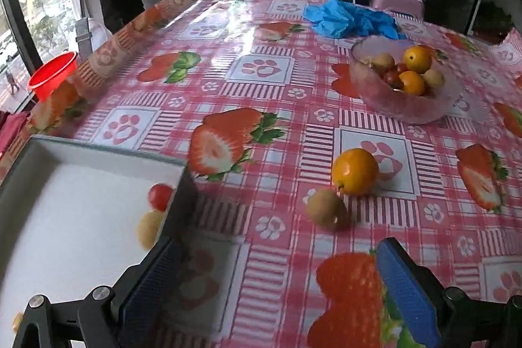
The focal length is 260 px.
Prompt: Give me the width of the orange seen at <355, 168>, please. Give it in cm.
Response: About 3.2 centimeters, judging by the image.

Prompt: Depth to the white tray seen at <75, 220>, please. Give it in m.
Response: Its depth is about 0.165 meters.

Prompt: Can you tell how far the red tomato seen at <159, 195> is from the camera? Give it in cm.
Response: About 16.6 centimeters.

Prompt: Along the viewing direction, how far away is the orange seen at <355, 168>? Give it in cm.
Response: The camera is 16.9 centimeters from the orange seen at <355, 168>.

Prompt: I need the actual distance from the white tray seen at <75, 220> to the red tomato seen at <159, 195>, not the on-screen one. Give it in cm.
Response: Around 9.1 centimeters, point to point.

